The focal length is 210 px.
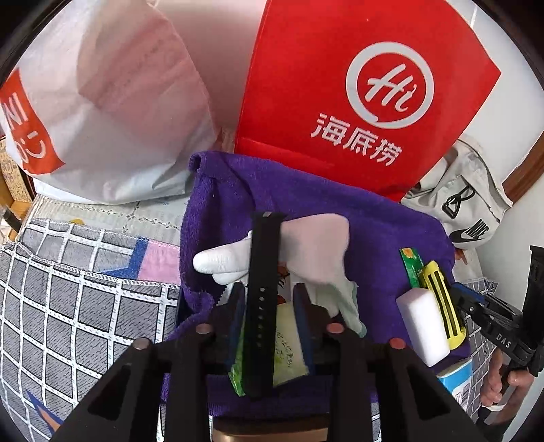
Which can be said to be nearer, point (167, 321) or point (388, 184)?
point (167, 321)

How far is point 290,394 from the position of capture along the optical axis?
116 mm

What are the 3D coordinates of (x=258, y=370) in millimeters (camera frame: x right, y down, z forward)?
(-5, 75, 100)

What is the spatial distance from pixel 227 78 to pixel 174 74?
0.368 feet

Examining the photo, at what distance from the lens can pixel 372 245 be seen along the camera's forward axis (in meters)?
0.226

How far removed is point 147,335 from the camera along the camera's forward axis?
12.7 cm

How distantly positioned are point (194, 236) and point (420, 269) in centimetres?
27.6

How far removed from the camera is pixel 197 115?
0.147m

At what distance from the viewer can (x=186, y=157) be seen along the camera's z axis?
0.533ft

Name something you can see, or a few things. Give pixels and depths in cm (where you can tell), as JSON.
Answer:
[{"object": "white glove", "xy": [306, 255], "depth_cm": 13.9}, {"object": "purple towel", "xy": [306, 210]}]

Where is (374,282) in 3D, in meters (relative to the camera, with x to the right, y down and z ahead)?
(0.116, 0.050, 0.203)

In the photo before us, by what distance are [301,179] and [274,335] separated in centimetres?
14.8

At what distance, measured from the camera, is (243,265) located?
14.3 centimetres

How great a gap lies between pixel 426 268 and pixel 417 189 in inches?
5.19

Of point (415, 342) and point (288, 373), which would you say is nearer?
point (288, 373)

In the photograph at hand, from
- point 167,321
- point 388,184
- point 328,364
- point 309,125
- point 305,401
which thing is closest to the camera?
point 328,364

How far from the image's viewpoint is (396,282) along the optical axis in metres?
0.212

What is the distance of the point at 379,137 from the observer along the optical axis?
0.162m
